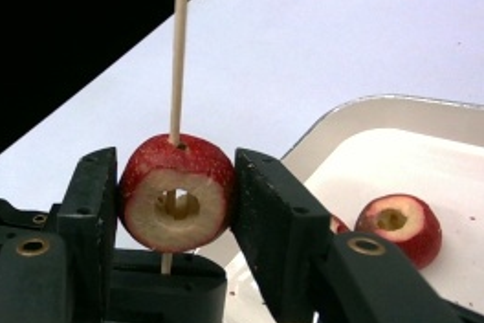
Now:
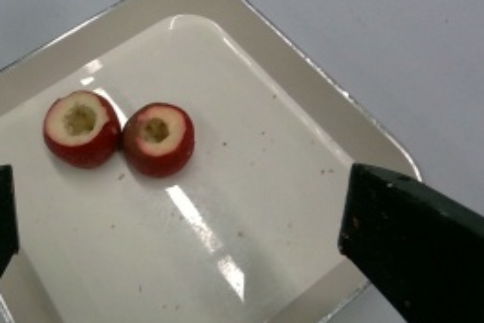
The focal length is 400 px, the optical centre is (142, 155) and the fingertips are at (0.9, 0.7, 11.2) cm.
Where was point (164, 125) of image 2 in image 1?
[396, 213]
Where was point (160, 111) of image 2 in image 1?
[385, 202]
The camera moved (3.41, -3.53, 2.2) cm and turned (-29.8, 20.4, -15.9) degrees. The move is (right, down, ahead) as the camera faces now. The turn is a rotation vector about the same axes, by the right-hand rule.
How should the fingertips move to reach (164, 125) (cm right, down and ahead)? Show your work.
Match in image 1: (396, 213)
Lens distortion: small
Corrected for the turn = (396, 213) rotated by (29.8, -20.4, 15.9) degrees = (236, 48)
Parallax in y = 48 - 125 = -77 px
Pixels from centre = 48 - 155 = -107 px
Depth = (focal length · move down - pixels from centre · move ahead) / parallax = (400 · (-3.53) - (-107) · 2.2) / (-77) = (-1412 - (-235.4)) / (-77) = -1176.6 / (-77) = 15.3 cm
Right of the camera = (x - centre x) · depth / focal length = (164 - 142) · 15.3 / 400 = 0.8 cm
Down from the camera = (y - centre y) · depth / focal length = (125 - 155) · 15.3 / 400 = -1.1 cm
Offset = (right, down, depth) - fingertips = (0.8, -1.1, 15.3) - (0.9, 0.7, 11.2) = (-0.1, -1.8, 4.1) cm
Between the fingers? no
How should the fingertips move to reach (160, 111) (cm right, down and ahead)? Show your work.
Match in image 1: (385, 202)
Lens distortion: small
Corrected for the turn = (385, 202) rotated by (29.8, -20.4, 15.9) degrees = (232, 36)
Parallax in y = 36 - 111 = -75 px
Pixels from centre = 36 - 155 = -119 px
Depth = (focal length · move down - pixels from centre · move ahead) / parallax = (400 · (-3.53) - (-119) · 2.2) / (-75) = (-1412 - (-261.8)) / (-75) = -1150.2 / (-75) = 15.3 cm
Right of the camera = (x - centre x) · depth / focal length = (160 - 142) · 15.3 / 400 = 0.7 cm
Down from the camera = (y - centre y) · depth / focal length = (111 - 155) · 15.3 / 400 = -1.7 cm
Offset = (right, down, depth) - fingertips = (0.7, -1.7, 15.3) - (0.9, 0.7, 11.2) = (-0.2, -2.4, 4.1) cm
Between the fingers? no
